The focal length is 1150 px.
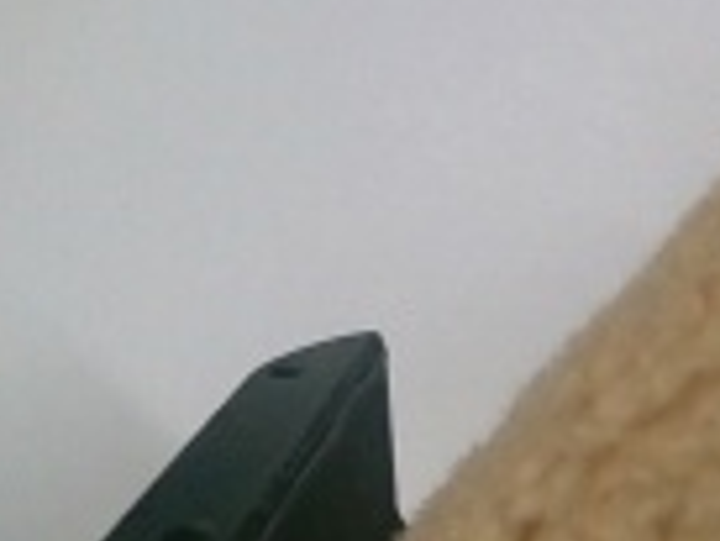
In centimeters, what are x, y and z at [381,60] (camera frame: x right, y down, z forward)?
(0.7, -5.0, 28.6)

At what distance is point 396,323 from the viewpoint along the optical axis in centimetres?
25.1

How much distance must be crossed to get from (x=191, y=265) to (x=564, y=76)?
4.29 inches

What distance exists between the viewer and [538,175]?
0.789 feet

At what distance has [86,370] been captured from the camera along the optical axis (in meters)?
0.31

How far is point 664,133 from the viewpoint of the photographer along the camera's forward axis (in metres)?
0.22

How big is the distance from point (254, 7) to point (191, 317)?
89 millimetres

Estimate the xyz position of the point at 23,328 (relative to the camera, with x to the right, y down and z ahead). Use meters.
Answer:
(-0.087, 0.016, 0.337)

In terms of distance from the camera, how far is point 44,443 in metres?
0.31

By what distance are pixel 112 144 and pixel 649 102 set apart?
16.9cm

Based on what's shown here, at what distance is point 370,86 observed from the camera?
285 mm

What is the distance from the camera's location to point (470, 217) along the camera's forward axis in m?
0.25

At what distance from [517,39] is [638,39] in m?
0.03

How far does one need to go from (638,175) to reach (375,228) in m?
0.07

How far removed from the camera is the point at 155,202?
32.2cm

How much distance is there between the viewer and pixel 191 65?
335 millimetres

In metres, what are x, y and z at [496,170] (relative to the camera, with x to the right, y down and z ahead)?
(0.030, -0.022, 0.249)
